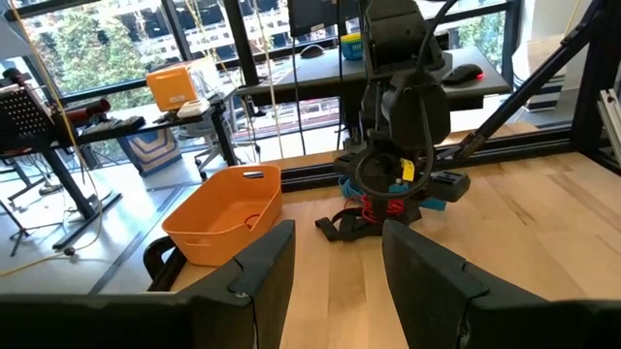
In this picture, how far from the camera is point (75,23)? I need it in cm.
305.8 centimeters
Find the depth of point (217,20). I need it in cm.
298.0 centimeters
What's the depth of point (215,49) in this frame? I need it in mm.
3091 millimeters
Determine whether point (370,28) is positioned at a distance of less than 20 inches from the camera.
Yes
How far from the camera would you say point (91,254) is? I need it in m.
2.192 meters
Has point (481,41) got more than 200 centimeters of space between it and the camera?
Yes
